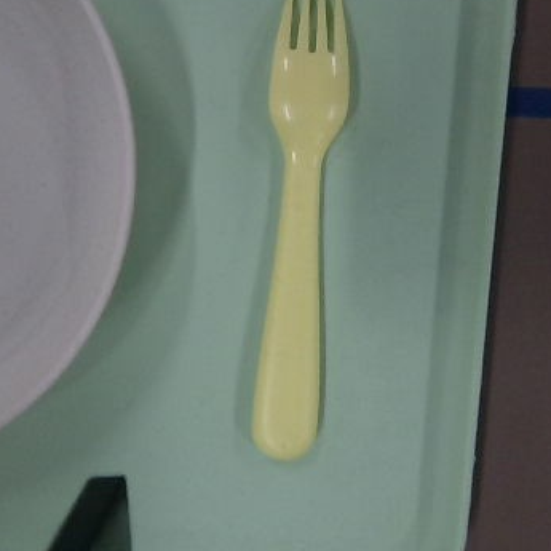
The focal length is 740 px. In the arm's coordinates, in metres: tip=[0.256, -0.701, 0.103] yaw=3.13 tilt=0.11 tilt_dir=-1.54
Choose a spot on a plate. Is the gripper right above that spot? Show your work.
Plate: pixel (2, 210)
Where the gripper would land: (335, 392)
Gap right in the picture ≈ -0.110 m
Gap up in the picture ≈ 0.065 m
Picture right, in the arm's axes = (cos(yaw), sin(yaw)) = (cos(3.13), sin(3.13)) = (-1.000, 0.012)
Picture up, in the arm's axes = (-sin(yaw), cos(yaw)) = (-0.012, -1.000)
Move = gap right * picture right + gap up * picture up = -0.110 * (-1.000, 0.012) + 0.065 * (-0.012, -1.000) = (0.109, -0.066) m
Goal = tip + move = (0.256, -0.701) + (0.109, -0.066) = (0.365, -0.767) m
Length of the move = sqrt(0.109^2 + (-0.066)^2) = 0.127 m
Lined up (within 0.02 m)? 0.127 >= 0.02, so no
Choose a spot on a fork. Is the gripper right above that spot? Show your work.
Fork: pixel (309, 106)
Where the gripper would land: (335, 392)
Gap right in the picture ≈ -0.006 m
Gap up in the picture ≈ 0.096 m
Picture right, in the arm's axes = (cos(yaw), sin(yaw)) = (cos(3.13), sin(3.13)) = (-1.000, 0.012)
Picture up, in the arm's axes = (-sin(yaw), cos(yaw)) = (-0.012, -1.000)
Move = gap right * picture right + gap up * picture up = -0.006 * (-1.000, 0.012) + 0.096 * (-0.012, -1.000) = (0.005, -0.096) m
Goal = tip + move = (0.256, -0.701) + (0.005, -0.096) = (0.261, -0.797) m
Length of the move = sqrt(0.005^2 + (-0.096)^2) = 0.096 m
Lined up (within 0.02 m)? 0.096 >= 0.02, so no
